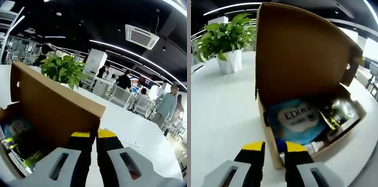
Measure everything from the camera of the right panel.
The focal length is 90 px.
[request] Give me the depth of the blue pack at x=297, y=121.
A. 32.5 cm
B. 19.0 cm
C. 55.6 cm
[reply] B.
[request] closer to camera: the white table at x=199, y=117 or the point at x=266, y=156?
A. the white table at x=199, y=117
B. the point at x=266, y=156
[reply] B.
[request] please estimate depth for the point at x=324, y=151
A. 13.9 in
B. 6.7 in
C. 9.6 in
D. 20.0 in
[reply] B.
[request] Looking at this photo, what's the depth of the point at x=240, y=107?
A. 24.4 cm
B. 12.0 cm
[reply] A.
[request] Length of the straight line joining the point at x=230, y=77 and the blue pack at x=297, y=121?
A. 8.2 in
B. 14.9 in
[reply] B.
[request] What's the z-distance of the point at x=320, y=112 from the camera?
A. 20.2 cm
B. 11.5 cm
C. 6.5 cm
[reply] A.
